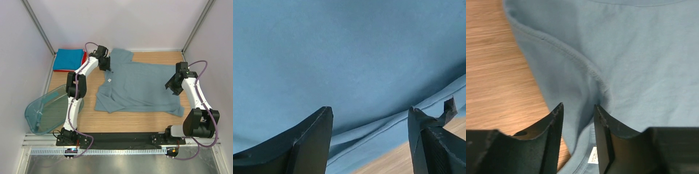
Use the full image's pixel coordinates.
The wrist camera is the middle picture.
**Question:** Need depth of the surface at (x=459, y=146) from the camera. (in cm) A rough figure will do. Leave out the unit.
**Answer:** 9

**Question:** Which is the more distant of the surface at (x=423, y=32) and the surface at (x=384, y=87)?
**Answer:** surface at (x=384, y=87)

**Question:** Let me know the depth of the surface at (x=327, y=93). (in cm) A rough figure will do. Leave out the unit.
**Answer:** 29

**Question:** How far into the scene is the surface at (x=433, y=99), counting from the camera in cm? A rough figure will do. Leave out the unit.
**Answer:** 25

